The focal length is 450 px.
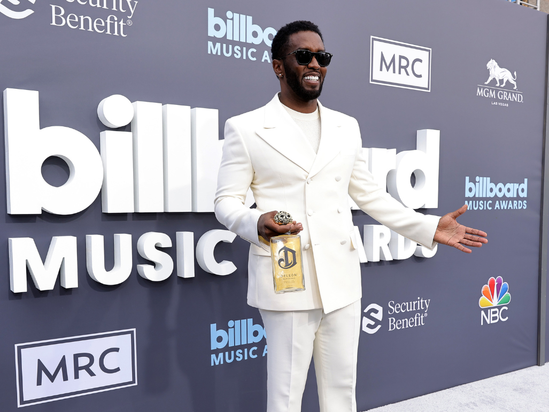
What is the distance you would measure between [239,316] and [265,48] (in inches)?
51.4

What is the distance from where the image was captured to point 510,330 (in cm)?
309

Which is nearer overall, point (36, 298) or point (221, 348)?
point (36, 298)

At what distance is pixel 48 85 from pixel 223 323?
1259 millimetres

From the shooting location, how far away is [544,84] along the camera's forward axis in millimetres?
3168

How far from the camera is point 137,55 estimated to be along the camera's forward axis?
1909 millimetres

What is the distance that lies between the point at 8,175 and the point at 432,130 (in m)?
2.19

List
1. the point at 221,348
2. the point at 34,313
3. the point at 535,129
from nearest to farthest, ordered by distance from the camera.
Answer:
the point at 34,313 → the point at 221,348 → the point at 535,129

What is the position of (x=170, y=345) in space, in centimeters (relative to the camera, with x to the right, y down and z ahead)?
(-47, 62, 201)

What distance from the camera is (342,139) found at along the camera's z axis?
4.87 feet

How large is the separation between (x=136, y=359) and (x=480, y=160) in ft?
7.72

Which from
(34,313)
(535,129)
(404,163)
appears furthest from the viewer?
(535,129)

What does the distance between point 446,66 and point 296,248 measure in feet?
6.81

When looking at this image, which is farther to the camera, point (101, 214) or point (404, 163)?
point (404, 163)

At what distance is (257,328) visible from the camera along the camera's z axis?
221 cm

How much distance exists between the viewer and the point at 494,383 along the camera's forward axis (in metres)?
2.89

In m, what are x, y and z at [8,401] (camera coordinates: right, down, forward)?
(-1.02, 0.75, 1.72)

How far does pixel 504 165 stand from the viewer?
9.85 ft

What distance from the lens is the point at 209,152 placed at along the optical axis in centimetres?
202

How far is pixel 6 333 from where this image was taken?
1.71 m

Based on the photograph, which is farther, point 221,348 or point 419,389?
point 419,389

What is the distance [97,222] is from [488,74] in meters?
2.54

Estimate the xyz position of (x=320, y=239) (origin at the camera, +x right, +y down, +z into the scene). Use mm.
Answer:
(143, 104, 1404)
